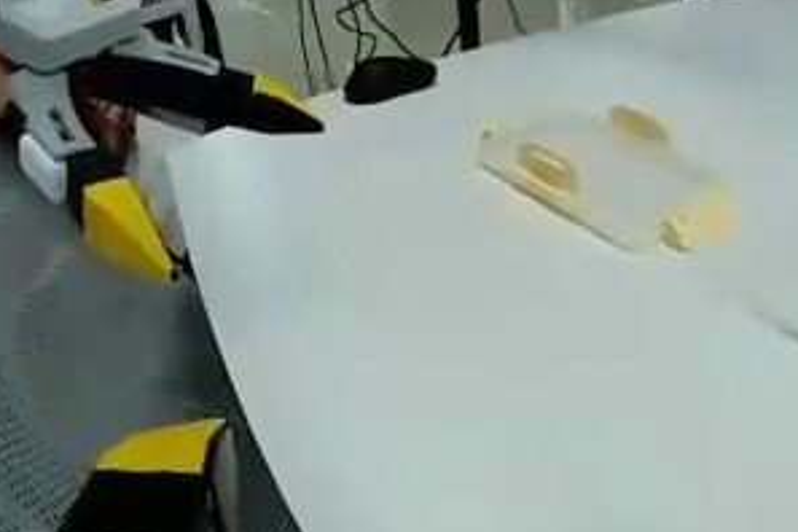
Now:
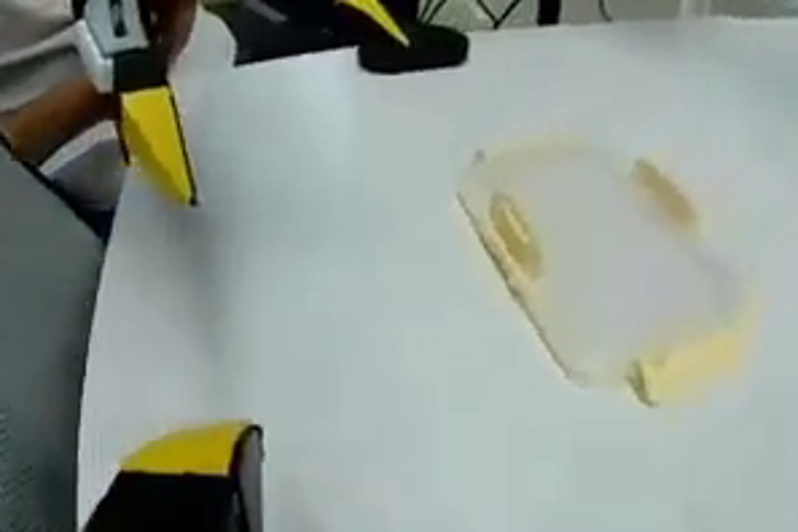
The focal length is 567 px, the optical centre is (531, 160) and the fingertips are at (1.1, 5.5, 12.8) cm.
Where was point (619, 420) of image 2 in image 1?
[669, 264]
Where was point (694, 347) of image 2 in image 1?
[702, 210]
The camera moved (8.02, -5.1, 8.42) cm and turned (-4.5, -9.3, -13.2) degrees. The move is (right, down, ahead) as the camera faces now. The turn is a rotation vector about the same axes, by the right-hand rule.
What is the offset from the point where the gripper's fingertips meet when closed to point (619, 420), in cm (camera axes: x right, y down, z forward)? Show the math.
Same point in image 1: (669, 264)
Lens distortion: too large to triangulate
Depth by eye ≈ 21.9 cm
Right of the camera ≈ 3.7 cm
Down from the camera ≈ 11.0 cm
From the fingertips = (right, down, depth) - fingertips = (3.7, 11.0, 21.9) - (1.1, 5.5, 12.8) = (2.6, 5.5, 9.1) cm
Would closing now pinch that exact spot? no
